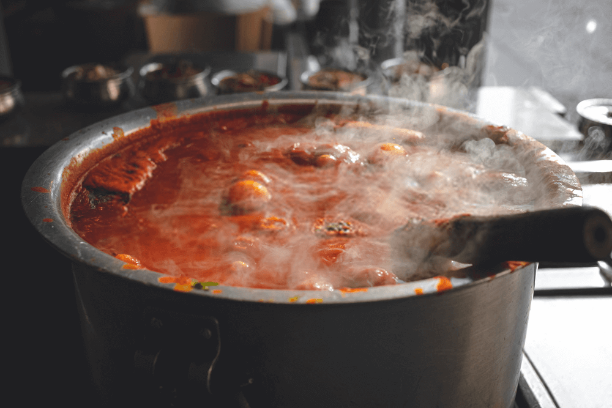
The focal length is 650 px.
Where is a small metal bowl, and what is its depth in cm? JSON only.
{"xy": [247, 82], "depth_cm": 97.5}
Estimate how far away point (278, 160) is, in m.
0.634
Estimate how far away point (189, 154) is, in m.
0.641
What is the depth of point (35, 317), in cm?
83.5
